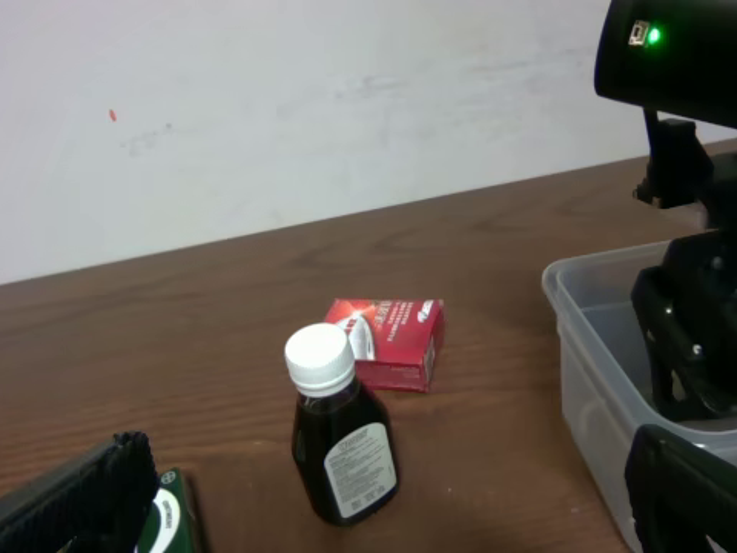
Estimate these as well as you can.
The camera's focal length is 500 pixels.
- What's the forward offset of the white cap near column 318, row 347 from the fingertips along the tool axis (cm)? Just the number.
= 11.4
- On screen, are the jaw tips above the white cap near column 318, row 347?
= no
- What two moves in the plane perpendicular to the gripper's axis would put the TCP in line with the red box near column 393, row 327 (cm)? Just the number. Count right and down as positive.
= 1.1, 11.3
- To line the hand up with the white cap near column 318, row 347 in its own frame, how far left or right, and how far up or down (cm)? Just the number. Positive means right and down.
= -2.6, 5.3
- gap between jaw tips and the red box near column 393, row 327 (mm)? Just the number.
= 255
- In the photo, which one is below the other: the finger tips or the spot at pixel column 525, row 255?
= the finger tips
